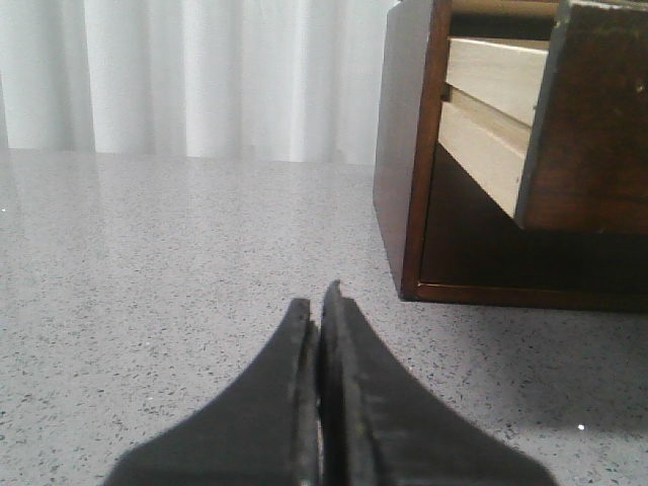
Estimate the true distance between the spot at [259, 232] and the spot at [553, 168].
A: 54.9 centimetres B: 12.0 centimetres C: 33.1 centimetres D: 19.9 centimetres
C
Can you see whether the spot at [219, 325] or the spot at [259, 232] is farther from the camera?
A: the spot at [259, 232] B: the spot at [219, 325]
A
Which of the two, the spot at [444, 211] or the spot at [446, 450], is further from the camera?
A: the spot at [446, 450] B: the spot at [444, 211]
B
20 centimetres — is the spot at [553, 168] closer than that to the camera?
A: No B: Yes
B
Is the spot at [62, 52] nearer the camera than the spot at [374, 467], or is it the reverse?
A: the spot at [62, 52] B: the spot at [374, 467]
B
